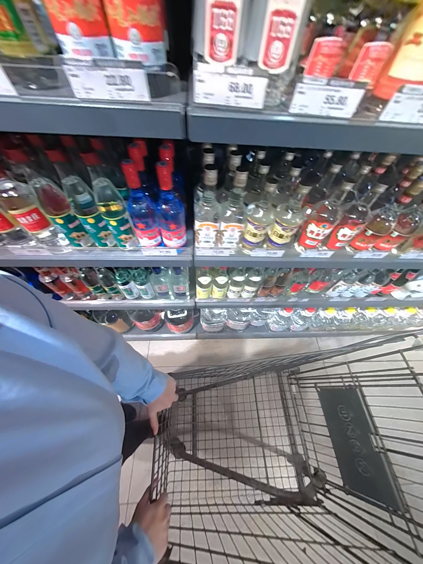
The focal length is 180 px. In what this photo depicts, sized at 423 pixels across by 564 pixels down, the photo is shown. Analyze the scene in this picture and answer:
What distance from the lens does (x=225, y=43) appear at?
24.2cm

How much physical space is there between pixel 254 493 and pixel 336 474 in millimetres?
270

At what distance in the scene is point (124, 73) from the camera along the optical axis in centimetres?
24.8

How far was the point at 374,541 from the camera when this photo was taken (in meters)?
0.467

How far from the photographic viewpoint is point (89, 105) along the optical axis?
0.883ft

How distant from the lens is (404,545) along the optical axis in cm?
42.5

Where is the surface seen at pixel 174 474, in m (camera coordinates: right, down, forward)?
(-0.122, 0.635, 0.610)

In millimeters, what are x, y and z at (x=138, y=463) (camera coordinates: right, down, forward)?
(-355, 885, 900)

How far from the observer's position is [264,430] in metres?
0.706

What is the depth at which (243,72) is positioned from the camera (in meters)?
0.250

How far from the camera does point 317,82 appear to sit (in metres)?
0.257

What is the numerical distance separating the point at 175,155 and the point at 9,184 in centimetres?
39.5

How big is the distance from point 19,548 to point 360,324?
4.593 feet

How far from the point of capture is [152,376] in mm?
474

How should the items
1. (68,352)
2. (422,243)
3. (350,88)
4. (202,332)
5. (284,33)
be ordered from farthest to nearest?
(202,332) → (422,243) → (350,88) → (284,33) → (68,352)

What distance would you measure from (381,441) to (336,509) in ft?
0.943

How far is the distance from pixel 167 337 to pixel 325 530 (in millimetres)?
947

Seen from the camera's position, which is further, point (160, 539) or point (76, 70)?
point (160, 539)

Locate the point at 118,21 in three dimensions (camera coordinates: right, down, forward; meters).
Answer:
(-0.116, -0.326, 0.231)

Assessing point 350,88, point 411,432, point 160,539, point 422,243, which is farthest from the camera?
point 422,243

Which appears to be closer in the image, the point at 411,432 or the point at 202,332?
the point at 411,432

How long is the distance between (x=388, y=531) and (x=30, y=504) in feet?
2.557
